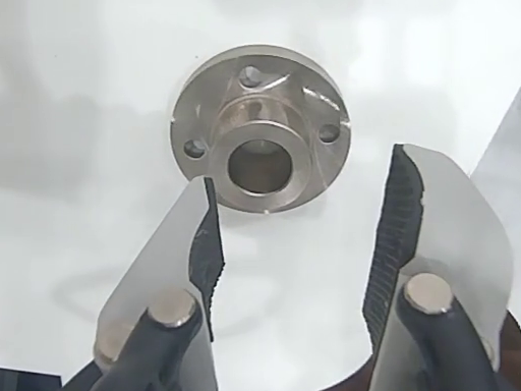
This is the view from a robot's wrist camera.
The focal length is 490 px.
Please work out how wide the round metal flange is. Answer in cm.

I'd estimate 5.5cm.

